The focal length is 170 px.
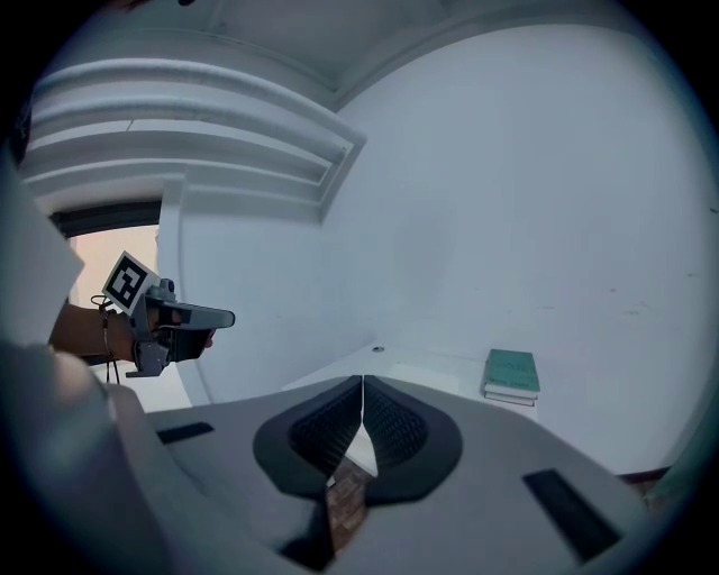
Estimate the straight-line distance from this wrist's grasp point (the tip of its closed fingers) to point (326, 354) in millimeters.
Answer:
1310

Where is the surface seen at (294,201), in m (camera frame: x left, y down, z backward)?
(0.490, -0.642, -1.109)

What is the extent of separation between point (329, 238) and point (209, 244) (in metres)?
0.77

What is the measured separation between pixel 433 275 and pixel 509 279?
12.69 inches

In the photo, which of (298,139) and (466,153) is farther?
(298,139)

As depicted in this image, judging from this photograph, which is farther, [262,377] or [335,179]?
[335,179]

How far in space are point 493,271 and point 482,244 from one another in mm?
116

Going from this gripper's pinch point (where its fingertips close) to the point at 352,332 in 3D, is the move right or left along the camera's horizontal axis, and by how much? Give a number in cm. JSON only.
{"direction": "left", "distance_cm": 6.4}

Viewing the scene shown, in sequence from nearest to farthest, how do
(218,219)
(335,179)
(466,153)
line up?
1. (466,153)
2. (218,219)
3. (335,179)

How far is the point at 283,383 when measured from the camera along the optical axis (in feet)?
3.39

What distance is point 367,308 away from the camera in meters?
1.04

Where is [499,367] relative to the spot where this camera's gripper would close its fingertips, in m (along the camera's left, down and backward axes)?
(-0.482, 0.218, -0.359)

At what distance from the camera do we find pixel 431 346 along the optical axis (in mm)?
789

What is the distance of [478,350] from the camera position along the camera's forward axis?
639mm

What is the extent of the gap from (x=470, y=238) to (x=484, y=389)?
1.840ft

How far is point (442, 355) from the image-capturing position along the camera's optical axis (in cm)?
74.6

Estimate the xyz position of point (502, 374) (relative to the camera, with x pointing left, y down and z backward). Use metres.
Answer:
(-0.456, 0.276, -0.426)

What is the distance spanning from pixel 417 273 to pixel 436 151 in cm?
60.3

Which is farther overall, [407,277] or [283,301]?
[283,301]

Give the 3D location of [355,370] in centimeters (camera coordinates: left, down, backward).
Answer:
(3.1, 36.0, -72.1)

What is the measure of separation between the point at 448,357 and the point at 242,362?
1.14 meters

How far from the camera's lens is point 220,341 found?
30.24 inches

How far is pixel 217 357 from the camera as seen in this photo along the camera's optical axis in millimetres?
747

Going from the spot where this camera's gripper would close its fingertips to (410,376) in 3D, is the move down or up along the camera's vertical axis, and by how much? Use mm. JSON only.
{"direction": "down", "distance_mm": 248}

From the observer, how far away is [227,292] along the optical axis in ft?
2.66

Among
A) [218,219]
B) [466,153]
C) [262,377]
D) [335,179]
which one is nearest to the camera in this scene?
[466,153]

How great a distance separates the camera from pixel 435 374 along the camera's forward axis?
0.53m
